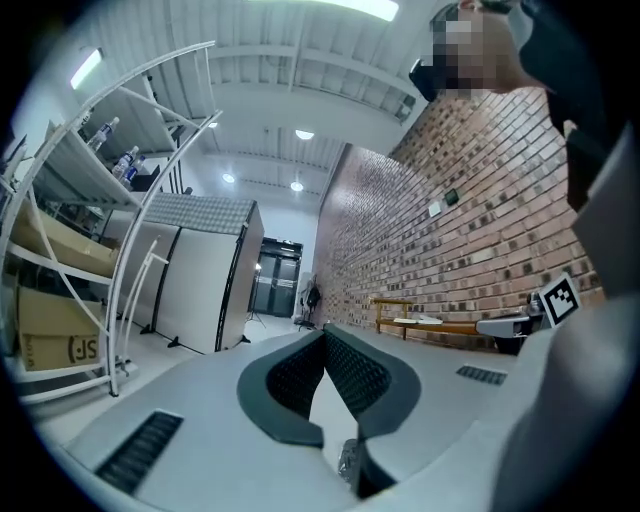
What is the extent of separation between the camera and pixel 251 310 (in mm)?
5107

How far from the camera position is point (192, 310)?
3.964ft

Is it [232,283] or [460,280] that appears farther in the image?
[232,283]

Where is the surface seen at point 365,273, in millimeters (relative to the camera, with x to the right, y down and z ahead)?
(535, 249, 1770)

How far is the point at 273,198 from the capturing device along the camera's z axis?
663.3cm

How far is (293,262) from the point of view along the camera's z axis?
6139 millimetres

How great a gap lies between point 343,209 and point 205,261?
8.906 feet

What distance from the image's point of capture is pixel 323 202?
6406 millimetres

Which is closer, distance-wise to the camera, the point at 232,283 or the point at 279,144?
the point at 232,283

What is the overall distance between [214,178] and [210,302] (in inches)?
280.54

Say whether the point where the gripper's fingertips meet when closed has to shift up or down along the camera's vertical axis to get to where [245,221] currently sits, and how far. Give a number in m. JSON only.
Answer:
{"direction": "up", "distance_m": 0.406}

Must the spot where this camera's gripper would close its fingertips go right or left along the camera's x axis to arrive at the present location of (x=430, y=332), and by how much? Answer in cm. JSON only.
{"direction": "right", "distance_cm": 67.6}

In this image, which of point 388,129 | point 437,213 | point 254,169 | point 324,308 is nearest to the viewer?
point 437,213

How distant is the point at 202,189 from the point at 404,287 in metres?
7.575

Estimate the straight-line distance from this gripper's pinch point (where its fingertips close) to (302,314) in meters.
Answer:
4.752

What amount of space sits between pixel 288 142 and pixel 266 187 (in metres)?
2.746

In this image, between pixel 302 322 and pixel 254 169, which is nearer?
pixel 302 322

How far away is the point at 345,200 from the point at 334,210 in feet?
2.892

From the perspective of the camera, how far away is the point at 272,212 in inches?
253.47

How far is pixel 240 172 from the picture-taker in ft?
19.137

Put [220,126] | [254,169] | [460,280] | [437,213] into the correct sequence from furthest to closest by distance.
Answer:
[254,169]
[220,126]
[437,213]
[460,280]

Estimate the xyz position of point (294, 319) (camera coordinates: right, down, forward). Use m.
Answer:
(-0.810, 2.036, 4.347)

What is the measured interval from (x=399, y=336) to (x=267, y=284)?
542.9cm

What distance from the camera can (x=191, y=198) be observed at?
1579mm

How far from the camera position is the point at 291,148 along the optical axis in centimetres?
477.1

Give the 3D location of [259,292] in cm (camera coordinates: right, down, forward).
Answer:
(-238.3, 153.8, 550.8)

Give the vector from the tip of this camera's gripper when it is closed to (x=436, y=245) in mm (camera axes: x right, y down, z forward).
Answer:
(758, -102, 752)
